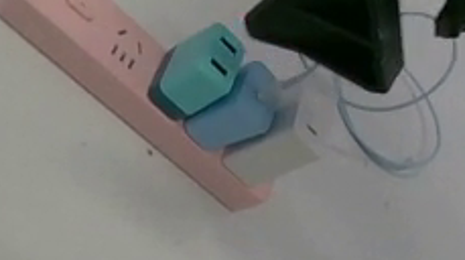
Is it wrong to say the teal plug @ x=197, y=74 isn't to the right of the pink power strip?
yes
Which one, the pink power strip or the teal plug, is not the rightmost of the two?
the pink power strip
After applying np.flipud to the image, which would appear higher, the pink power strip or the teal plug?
the teal plug
